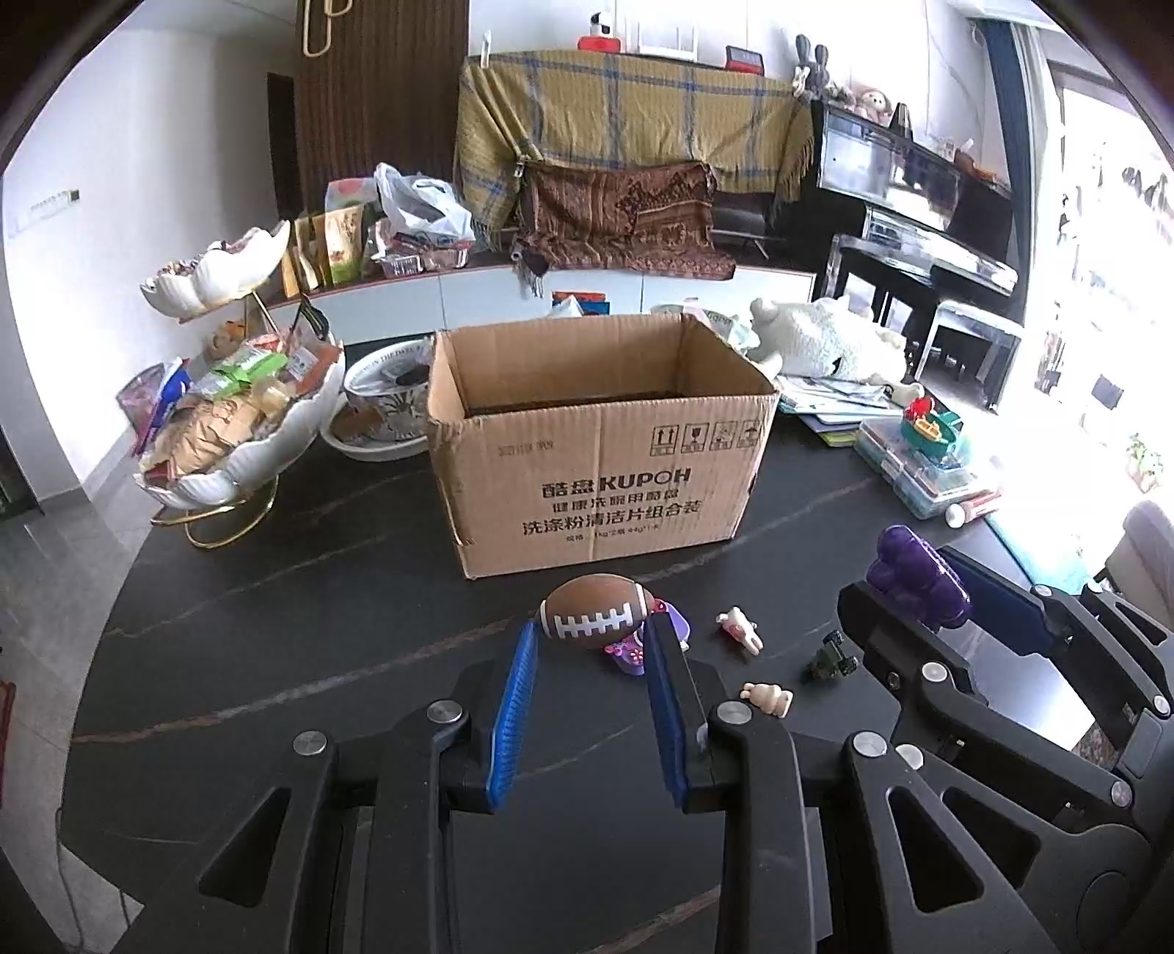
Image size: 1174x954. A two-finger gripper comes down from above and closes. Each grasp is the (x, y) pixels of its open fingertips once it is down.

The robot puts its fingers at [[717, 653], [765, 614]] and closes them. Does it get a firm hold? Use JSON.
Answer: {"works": true}

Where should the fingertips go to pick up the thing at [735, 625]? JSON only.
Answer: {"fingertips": [[724, 650], [757, 616]]}

